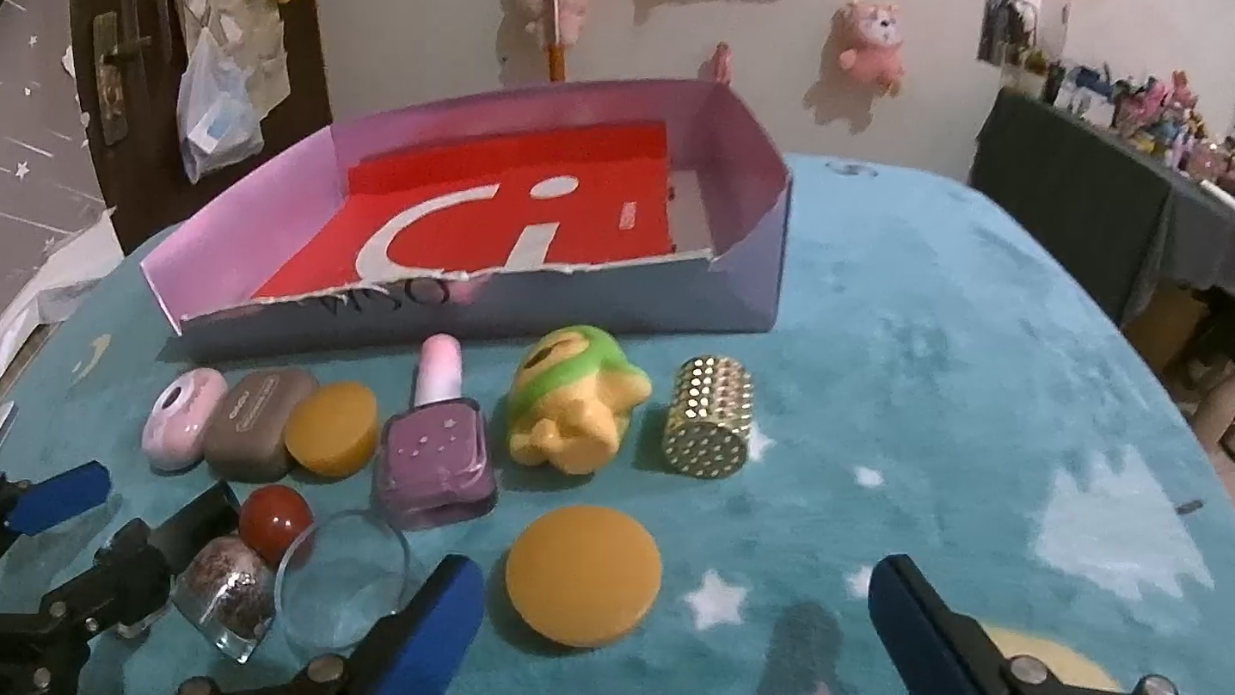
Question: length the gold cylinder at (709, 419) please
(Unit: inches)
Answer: 1.5

